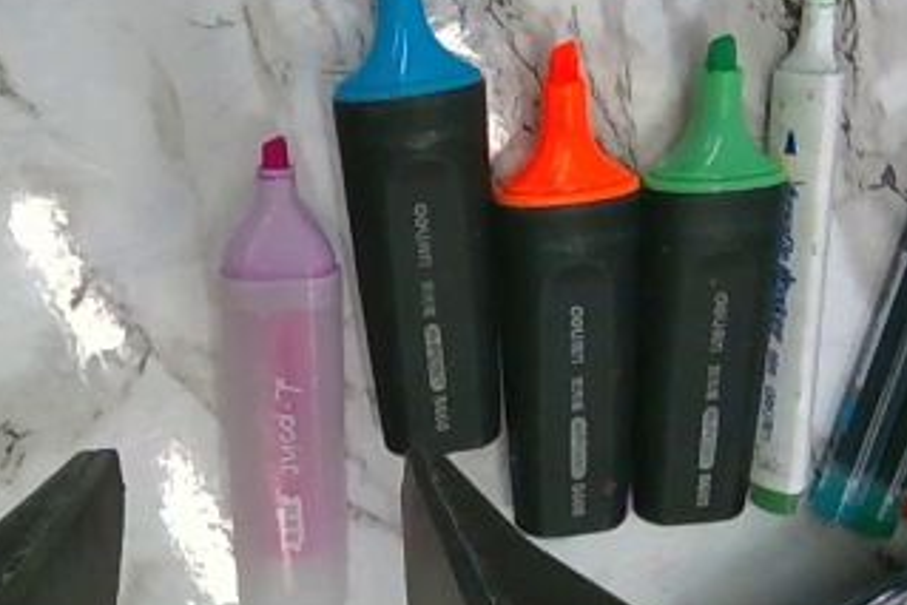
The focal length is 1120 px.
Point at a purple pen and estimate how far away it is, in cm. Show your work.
Pixel: (282, 282)
Opposite edges: (223, 383), (343, 381)
Apparent size = √((343 - 223)² + (383 - 381)²) = 120 px
Real size ≈ 2.4 cm
Depth = focal length × real size / apparent size = 1120 × 2.4 / 120 = 22.4 cm
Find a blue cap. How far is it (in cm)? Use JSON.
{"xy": [408, 61], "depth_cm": 19.3}
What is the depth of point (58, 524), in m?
0.116
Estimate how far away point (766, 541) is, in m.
0.247
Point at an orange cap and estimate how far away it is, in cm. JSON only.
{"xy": [567, 169], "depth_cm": 20.1}
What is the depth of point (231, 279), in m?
0.209
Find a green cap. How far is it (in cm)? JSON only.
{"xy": [717, 154], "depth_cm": 20.2}
